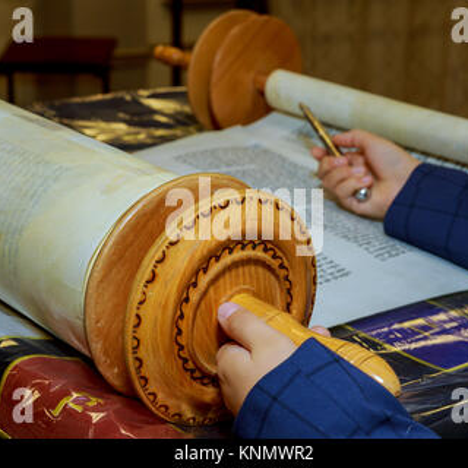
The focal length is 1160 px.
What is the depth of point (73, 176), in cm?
100.0
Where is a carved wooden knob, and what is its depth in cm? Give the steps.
Position in the image: (332, 344)
Edge pixels: (234, 296), (399, 385)
Apparent span = √((399 − 234)² + (385 − 296)²) = 187 px
Actual span ≈ 15.0 cm
Depth = focal length × actual span / apparent span = 1160 × 15.0 / 187 = 93.0 cm
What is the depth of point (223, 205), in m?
0.928
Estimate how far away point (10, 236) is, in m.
1.001
